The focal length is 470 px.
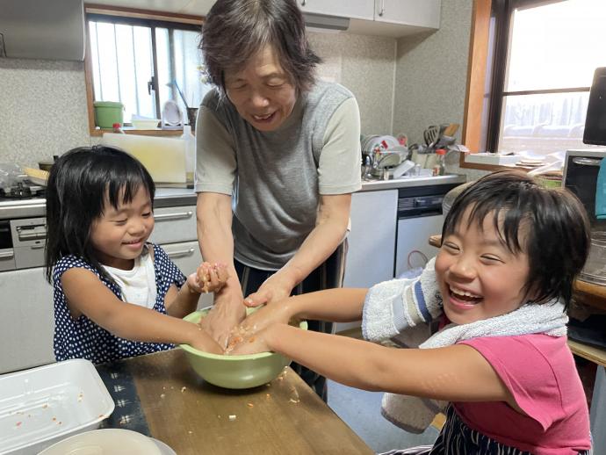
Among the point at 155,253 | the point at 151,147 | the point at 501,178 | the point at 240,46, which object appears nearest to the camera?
the point at 501,178

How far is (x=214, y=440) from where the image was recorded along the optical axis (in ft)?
2.36

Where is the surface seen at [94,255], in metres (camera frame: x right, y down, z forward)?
(-0.49, 0.07, 1.11)

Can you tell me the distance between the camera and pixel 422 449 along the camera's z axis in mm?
1007

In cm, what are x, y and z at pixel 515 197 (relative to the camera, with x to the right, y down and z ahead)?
(35, -5, 77)

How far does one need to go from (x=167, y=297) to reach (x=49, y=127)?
1.72 meters

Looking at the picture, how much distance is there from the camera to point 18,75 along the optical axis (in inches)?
92.5

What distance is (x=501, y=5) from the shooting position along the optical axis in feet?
9.50

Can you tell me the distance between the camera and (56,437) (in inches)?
25.0

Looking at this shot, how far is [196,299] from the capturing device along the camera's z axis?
122 centimetres

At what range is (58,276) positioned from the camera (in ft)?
3.40

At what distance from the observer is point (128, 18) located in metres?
2.57

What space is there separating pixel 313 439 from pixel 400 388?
159mm

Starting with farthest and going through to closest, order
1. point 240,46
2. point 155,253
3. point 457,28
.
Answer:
point 457,28
point 155,253
point 240,46

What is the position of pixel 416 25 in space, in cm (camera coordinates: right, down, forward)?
(73, -130, 301)

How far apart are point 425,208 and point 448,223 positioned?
221 cm

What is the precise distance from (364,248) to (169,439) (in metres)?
2.16

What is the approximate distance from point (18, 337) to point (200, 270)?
4.81ft

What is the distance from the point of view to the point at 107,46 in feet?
8.43

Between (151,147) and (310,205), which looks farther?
(151,147)

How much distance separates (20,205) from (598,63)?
9.44ft

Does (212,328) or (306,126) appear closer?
(212,328)

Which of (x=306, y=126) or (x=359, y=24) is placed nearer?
(x=306, y=126)
